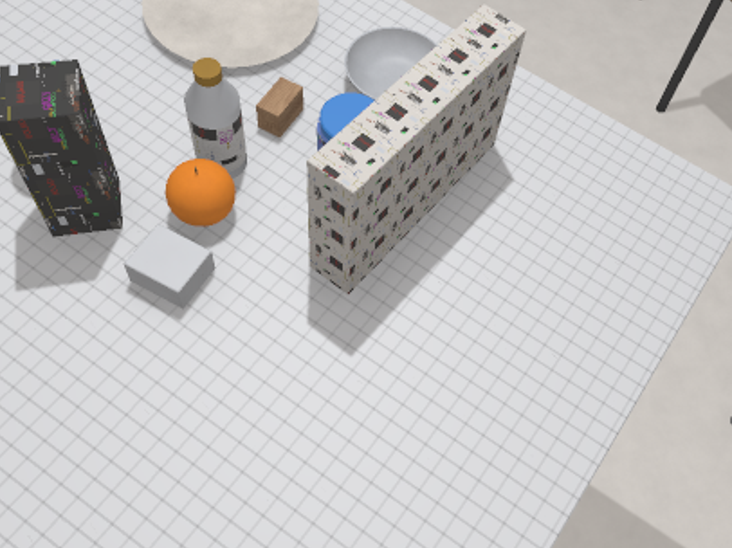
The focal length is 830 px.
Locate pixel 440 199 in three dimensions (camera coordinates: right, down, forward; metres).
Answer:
(0.093, -0.093, 1.025)

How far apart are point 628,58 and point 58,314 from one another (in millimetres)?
2017

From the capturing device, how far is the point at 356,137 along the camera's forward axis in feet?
2.680

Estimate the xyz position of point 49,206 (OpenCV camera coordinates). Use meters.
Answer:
(-0.341, -0.073, 0.924)

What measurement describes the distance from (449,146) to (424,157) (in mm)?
60

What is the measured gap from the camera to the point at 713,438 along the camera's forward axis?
1844mm

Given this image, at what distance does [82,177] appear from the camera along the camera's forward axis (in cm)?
89.3

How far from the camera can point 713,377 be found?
6.311ft

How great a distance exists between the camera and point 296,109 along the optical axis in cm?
106.8

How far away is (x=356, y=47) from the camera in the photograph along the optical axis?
3.655 ft

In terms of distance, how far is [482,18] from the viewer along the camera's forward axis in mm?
912

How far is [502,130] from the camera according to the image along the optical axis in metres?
1.089

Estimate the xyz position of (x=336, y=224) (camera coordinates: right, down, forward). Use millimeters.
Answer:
(-30, -50, 850)

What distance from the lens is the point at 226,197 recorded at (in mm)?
950
